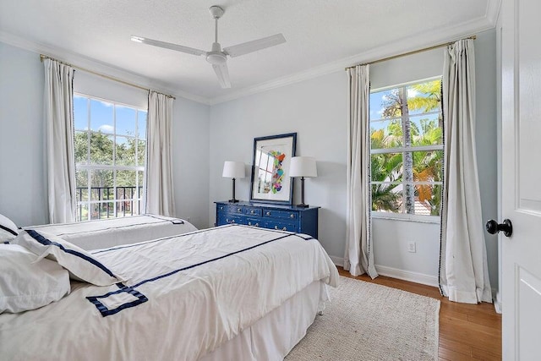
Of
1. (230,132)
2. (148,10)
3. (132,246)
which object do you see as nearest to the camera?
(132,246)

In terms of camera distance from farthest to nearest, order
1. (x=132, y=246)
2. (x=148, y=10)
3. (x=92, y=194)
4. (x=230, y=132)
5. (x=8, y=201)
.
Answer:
1. (x=230, y=132)
2. (x=92, y=194)
3. (x=8, y=201)
4. (x=148, y=10)
5. (x=132, y=246)

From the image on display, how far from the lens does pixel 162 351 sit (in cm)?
99

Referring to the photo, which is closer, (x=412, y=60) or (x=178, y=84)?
(x=412, y=60)

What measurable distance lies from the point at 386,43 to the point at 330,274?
2.67m

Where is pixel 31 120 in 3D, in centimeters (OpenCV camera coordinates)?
(-277, -70, 304)

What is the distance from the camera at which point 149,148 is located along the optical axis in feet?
13.6

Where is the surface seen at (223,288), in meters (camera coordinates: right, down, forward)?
(-0.23, 0.54, 1.30)

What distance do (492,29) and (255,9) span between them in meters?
2.32

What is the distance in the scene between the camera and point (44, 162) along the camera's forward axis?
312 centimetres

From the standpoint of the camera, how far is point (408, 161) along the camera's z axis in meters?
3.18

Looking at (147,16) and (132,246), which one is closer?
(132,246)

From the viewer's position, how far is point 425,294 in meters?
2.69

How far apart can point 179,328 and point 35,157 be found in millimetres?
3230

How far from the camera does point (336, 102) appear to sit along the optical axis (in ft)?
11.8

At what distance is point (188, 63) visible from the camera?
11.6 feet

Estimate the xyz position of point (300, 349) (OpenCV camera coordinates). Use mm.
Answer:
(205, 1154, 1794)

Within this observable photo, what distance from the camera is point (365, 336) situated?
1.94 metres

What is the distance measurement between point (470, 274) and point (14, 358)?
3.23 m

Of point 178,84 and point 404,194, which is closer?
point 404,194

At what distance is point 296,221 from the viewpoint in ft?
11.0

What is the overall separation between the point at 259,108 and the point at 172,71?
1.43 meters

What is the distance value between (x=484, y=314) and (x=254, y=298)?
2.19 metres
